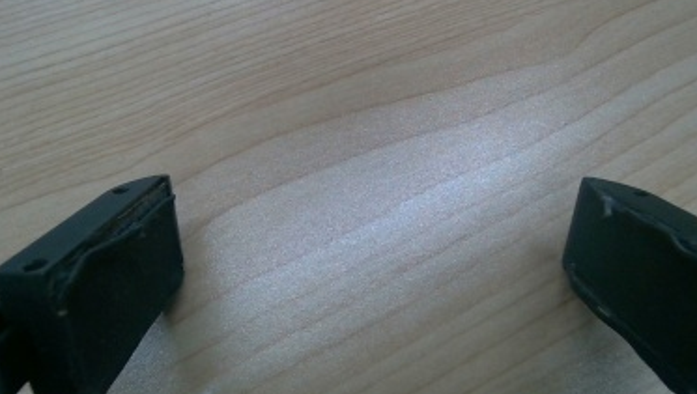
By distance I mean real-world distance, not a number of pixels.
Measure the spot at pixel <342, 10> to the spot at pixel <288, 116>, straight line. 4.5 centimeters
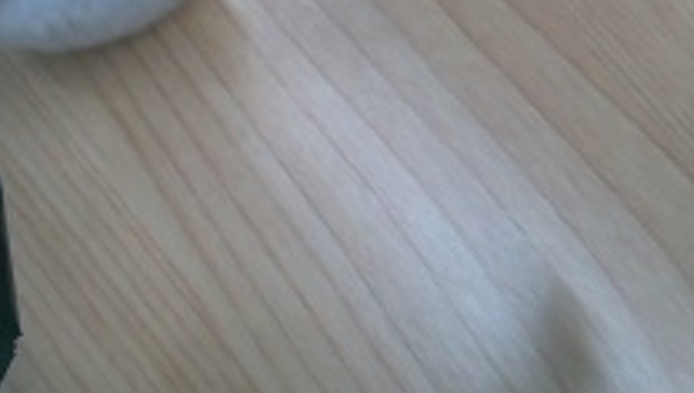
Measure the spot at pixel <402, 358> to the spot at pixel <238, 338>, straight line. 2.8 centimeters
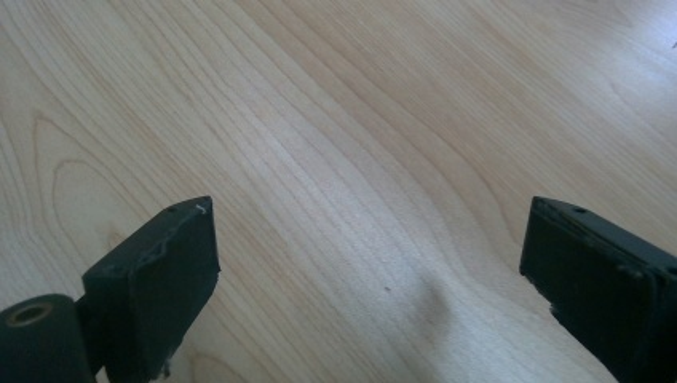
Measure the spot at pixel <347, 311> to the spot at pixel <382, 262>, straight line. 2.3 centimeters
